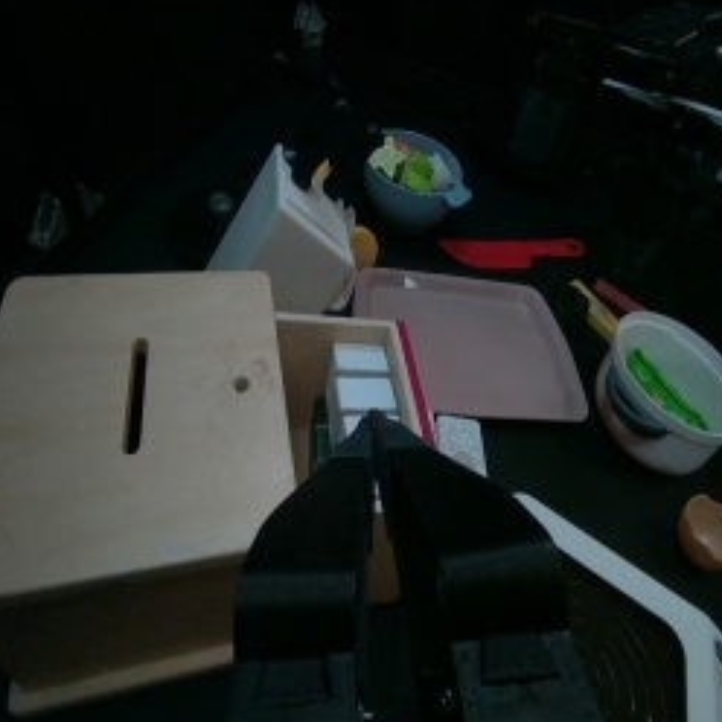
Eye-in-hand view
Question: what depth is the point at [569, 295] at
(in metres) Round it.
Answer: 0.55 metres

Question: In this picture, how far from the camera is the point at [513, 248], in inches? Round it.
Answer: 24 inches

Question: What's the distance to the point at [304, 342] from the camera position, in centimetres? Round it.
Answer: 33 centimetres

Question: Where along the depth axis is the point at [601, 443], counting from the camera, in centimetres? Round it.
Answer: 44 centimetres

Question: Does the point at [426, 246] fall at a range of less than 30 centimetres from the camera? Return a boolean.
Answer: false

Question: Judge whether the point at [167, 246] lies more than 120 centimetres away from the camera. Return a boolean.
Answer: false

